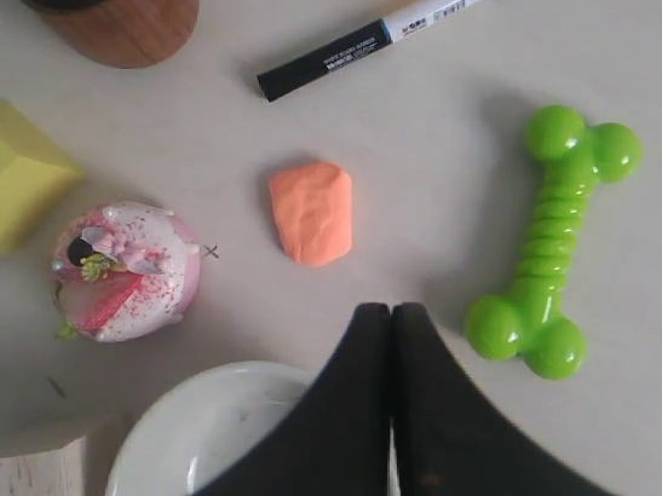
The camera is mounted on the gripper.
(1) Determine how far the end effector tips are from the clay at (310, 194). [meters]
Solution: 0.20 meters
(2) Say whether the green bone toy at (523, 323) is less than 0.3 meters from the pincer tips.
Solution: yes
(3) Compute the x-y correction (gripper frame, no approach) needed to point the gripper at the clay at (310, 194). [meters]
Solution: 0.04 meters left; 0.04 meters down
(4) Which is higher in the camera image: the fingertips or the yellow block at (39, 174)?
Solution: the yellow block at (39, 174)
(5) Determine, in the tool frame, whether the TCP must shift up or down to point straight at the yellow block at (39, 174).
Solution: down
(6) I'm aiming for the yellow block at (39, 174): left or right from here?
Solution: left
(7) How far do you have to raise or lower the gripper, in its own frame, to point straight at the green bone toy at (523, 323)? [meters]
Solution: 0.09 meters down
